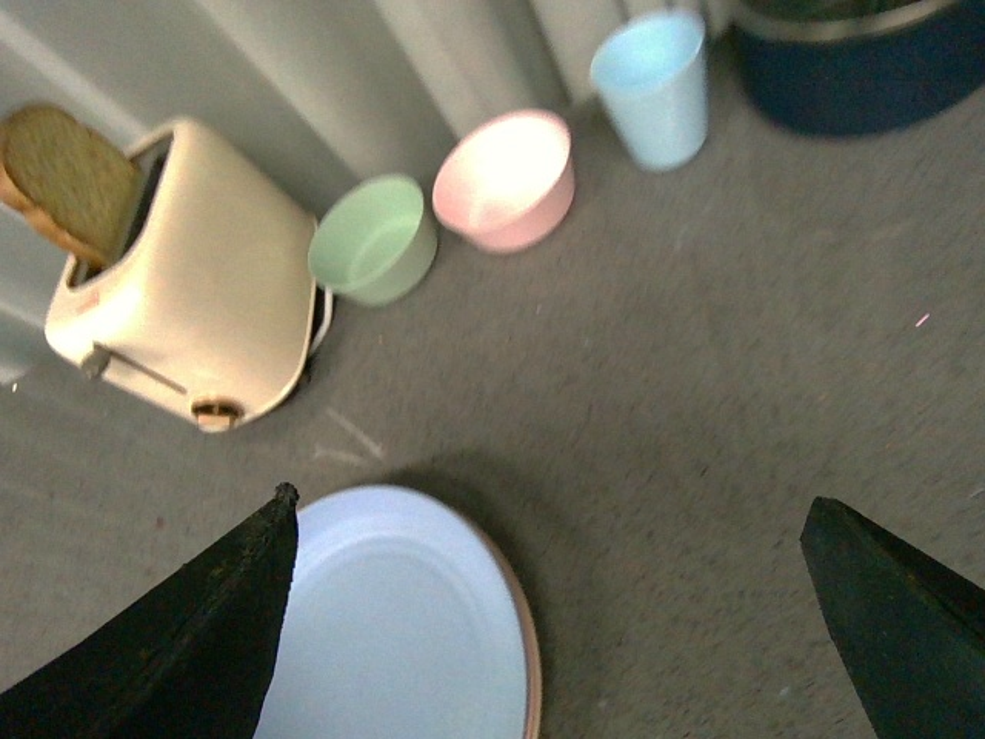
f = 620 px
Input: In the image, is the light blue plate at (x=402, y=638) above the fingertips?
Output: no
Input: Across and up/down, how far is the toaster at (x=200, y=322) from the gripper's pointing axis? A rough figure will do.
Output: 22 centimeters to the left, then 11 centimeters down
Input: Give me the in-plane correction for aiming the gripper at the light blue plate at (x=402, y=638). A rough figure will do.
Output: 6 centimeters to the left, then 24 centimeters down
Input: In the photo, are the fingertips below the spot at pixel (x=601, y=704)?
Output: no
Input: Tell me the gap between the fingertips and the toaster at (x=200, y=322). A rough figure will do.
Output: approximately 40 centimeters
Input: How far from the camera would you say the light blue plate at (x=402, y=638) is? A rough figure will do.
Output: approximately 36 centimeters
